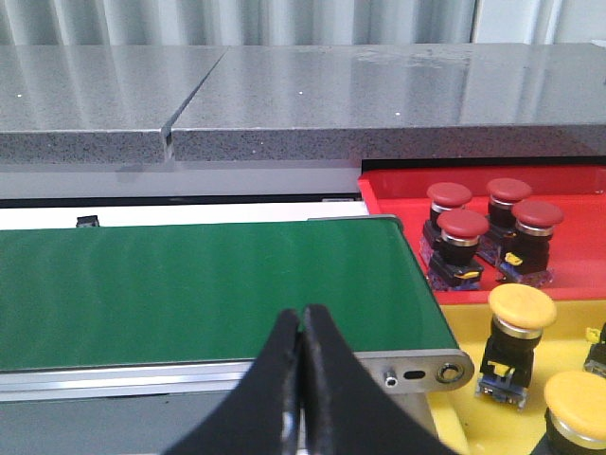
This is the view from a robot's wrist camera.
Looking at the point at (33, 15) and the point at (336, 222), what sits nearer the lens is the point at (336, 222).
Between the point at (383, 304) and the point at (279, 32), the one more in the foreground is the point at (383, 304).
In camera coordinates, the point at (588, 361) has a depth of 310 mm.
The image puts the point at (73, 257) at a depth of 336 mm.
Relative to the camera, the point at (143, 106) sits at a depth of 587 mm.
